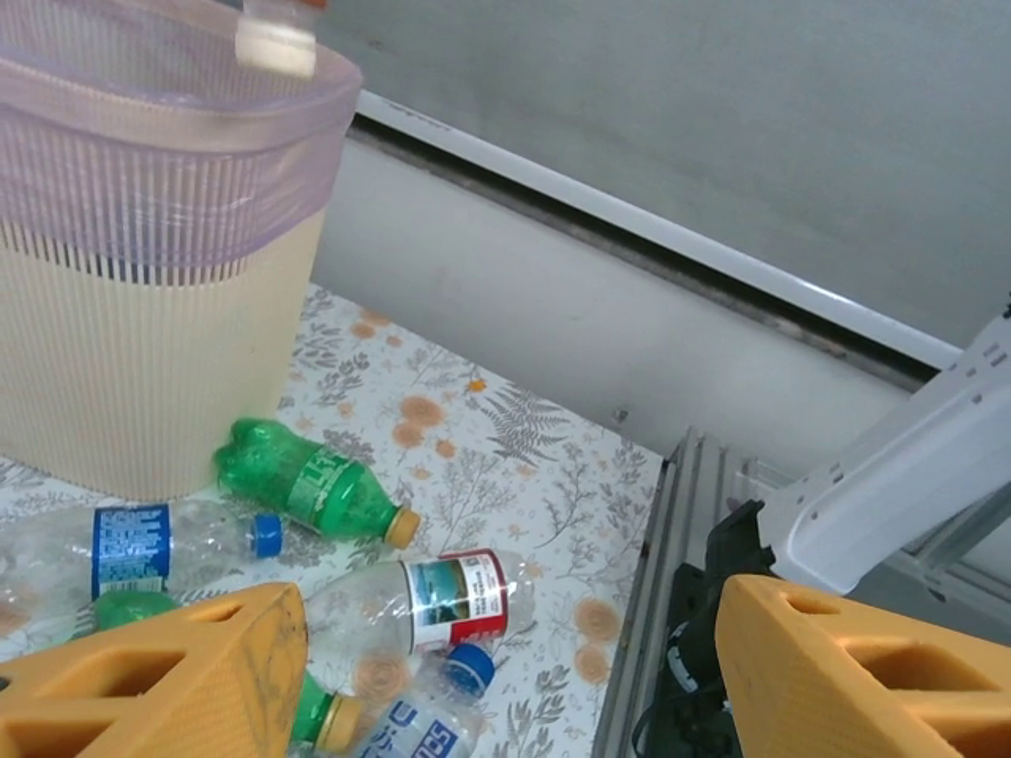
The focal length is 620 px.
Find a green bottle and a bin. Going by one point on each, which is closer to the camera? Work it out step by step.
Green bottle: at (308, 482), depth ≈ 45.6 cm
Bin: at (142, 318), depth ≈ 36.0 cm
Compare the depths: 36.0 < 45.6
Closer to the camera: bin
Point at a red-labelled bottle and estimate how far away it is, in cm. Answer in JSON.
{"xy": [425, 608], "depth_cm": 39.8}
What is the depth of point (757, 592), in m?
0.083
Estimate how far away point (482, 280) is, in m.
0.838
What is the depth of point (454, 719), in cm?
35.5
